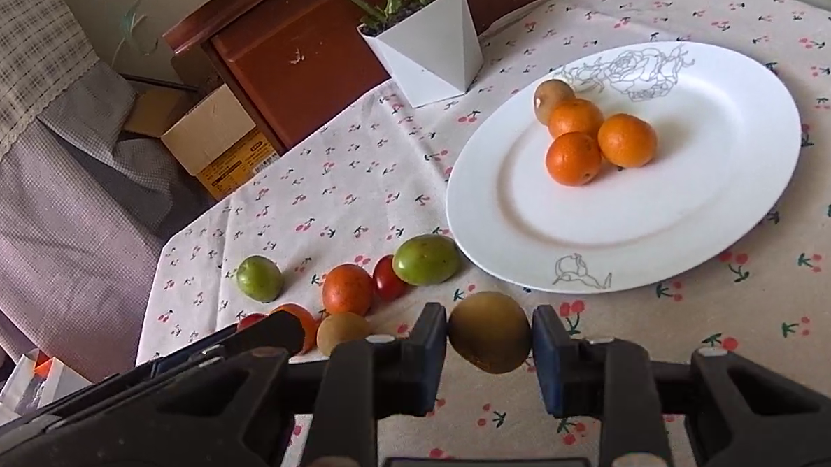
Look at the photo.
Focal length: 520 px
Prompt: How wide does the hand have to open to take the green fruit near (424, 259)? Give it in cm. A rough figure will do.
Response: 4 centimeters

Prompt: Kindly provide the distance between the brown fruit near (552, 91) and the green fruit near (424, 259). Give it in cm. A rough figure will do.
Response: 13 centimeters

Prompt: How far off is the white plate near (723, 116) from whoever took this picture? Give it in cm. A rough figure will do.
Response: 27 centimeters

